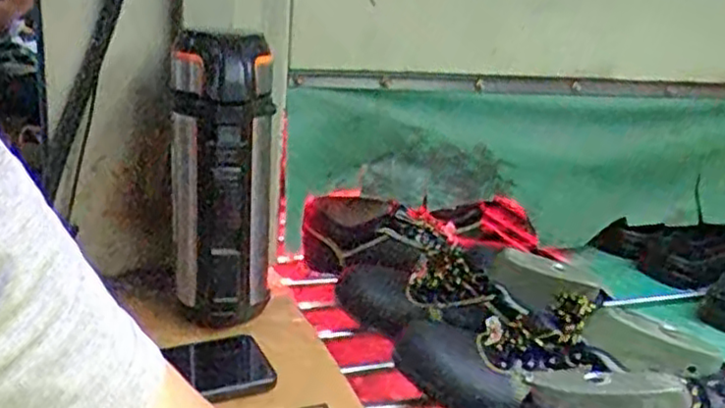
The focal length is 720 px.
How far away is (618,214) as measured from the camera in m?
1.05

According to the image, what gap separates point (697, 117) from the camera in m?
0.91

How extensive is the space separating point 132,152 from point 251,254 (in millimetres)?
160

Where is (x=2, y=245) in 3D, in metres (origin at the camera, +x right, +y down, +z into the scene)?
(-0.118, 0.014, 0.234)

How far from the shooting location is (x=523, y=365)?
589 mm

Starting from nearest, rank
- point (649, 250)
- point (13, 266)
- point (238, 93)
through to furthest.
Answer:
1. point (13, 266)
2. point (238, 93)
3. point (649, 250)

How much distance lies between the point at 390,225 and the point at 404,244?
3.2 cm

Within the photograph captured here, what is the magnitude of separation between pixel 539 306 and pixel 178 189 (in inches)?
13.73

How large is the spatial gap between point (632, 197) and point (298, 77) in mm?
515

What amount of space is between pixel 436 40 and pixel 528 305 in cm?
58.5

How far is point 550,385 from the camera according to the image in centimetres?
50.4

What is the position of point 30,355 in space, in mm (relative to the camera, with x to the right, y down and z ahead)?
(-112, 51, 242)

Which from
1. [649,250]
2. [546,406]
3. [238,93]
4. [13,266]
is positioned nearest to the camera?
[13,266]

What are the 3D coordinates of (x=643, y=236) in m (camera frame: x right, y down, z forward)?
(0.403, 0.047, 1.027)

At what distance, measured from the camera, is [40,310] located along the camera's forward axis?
24.7 cm

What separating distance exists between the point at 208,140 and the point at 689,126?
62.0cm

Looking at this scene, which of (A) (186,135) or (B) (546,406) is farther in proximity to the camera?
(A) (186,135)

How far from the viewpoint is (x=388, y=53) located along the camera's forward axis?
0.78m

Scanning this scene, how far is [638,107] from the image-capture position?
89.0 centimetres

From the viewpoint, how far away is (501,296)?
690 mm

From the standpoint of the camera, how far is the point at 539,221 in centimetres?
111.9

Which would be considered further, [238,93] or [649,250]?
[649,250]

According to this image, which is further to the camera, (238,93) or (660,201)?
(660,201)
